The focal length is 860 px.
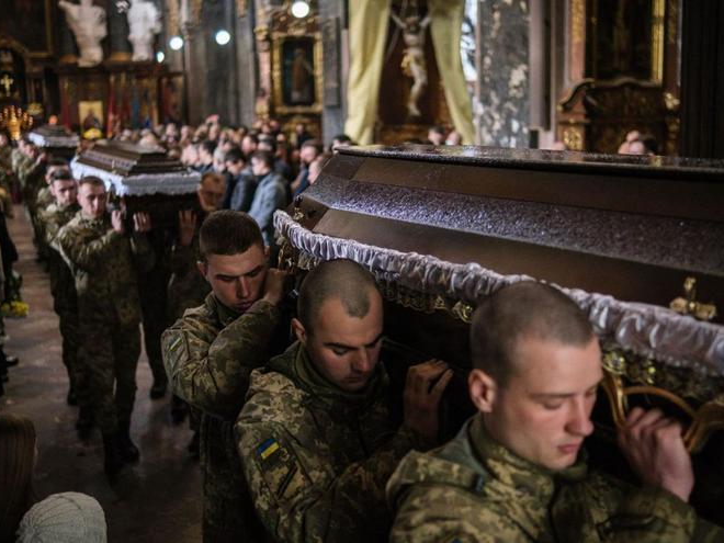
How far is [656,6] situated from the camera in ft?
24.1

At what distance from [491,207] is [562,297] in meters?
0.72

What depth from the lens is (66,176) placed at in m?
5.79

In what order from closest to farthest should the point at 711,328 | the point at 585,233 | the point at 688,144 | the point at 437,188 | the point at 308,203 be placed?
the point at 711,328 < the point at 585,233 < the point at 437,188 < the point at 308,203 < the point at 688,144

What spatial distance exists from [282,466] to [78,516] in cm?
64

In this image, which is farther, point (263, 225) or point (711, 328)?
point (263, 225)

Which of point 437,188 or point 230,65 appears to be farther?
point 230,65

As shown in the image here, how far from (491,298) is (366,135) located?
29.5 ft

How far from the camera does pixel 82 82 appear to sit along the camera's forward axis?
977 inches

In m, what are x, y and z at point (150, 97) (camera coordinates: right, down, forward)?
(-5.84, -4.83, 23.92)

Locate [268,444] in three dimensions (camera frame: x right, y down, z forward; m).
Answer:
(-0.19, 0.35, 1.76)

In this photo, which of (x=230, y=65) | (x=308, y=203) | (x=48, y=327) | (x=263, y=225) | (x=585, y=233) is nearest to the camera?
(x=585, y=233)

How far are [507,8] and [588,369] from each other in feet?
23.6

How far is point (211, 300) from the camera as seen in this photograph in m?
2.52

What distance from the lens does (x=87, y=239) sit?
485 cm

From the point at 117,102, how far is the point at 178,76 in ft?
7.60

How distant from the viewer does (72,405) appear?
18.7ft

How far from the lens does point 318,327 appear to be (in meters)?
1.77

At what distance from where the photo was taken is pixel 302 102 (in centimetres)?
1581

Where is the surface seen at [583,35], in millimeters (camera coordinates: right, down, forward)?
(1870, -1995, 7220)

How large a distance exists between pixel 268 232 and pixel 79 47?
21411mm

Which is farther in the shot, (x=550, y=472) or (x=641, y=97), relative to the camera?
(x=641, y=97)

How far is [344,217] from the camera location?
245cm
